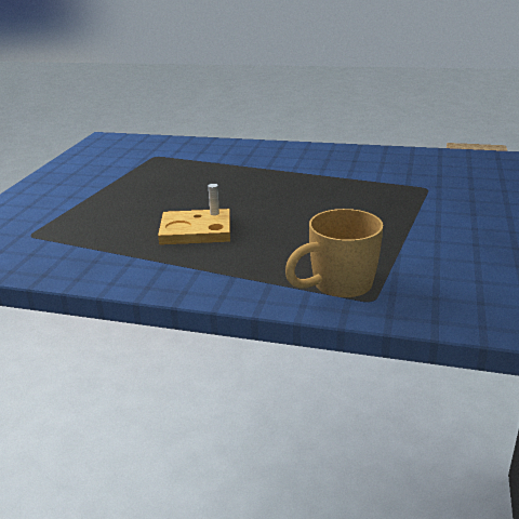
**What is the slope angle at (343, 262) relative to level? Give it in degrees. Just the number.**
86

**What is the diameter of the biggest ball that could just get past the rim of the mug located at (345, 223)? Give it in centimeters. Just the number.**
7

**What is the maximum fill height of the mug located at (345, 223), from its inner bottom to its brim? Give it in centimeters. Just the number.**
7

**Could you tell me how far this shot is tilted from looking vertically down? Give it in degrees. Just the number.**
61

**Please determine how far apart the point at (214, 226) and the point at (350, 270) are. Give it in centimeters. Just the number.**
24

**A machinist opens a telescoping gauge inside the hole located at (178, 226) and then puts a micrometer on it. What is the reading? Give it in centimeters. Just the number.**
4

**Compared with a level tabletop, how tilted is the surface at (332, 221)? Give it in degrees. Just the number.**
88

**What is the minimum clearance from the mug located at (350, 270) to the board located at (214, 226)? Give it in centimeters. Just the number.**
14

